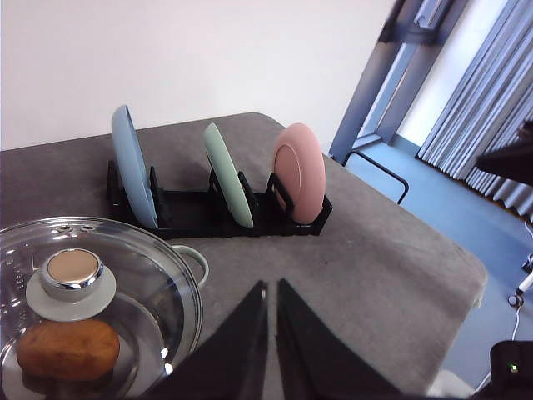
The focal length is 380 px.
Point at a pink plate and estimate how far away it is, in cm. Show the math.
Position in the image: (298, 162)
Opposite edges: (286, 128), (316, 218)
Size in pixels = sqrt((316 - 286)**2 + (218 - 128)**2) = 95 px
Actual size ~ 18.2 cm
Distance from the camera = focal length * actual size / size in pixels = 380 * 18.2 / 95 = 72.8 cm
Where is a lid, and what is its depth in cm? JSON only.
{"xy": [154, 308], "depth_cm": 47.5}
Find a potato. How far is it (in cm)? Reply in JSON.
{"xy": [78, 350], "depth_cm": 36.4}
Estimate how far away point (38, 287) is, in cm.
32.4
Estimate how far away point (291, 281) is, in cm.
67.0
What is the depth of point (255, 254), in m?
0.696
